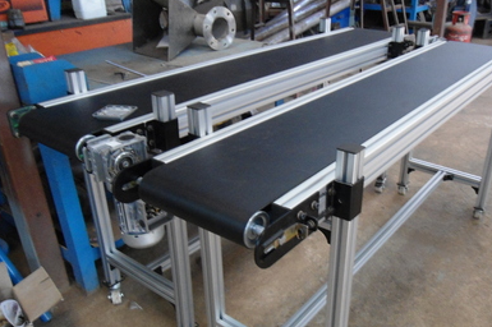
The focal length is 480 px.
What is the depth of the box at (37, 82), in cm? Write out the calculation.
Endpoints: (10, 66), (74, 66)
Real size ~ 22.5 cm
Apparent size = 74 - 10 = 64 px
Distance = focal length * real size / apparent size = 480 * 22.5 / 64 = 168.8 cm
